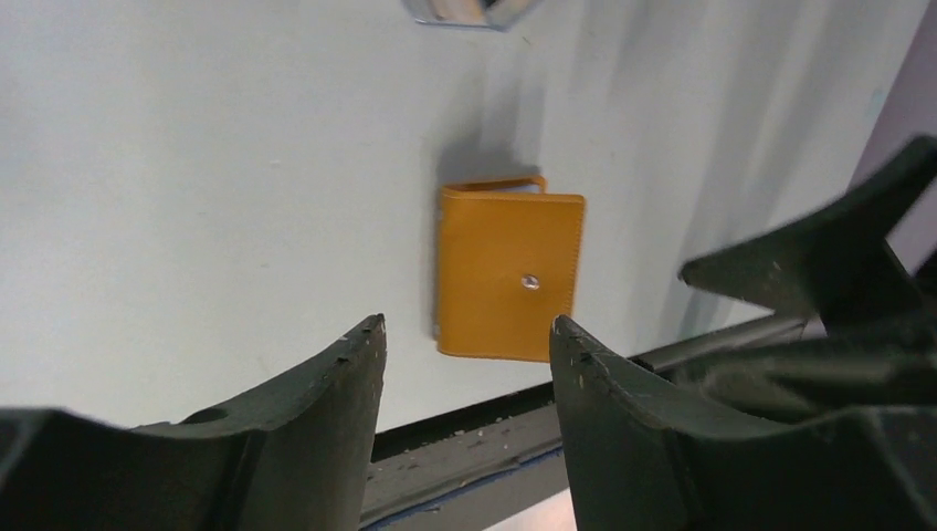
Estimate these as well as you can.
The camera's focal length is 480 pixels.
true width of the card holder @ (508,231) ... 7.7 cm.
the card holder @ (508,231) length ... 11.0 cm.
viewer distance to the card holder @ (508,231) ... 25.9 cm.
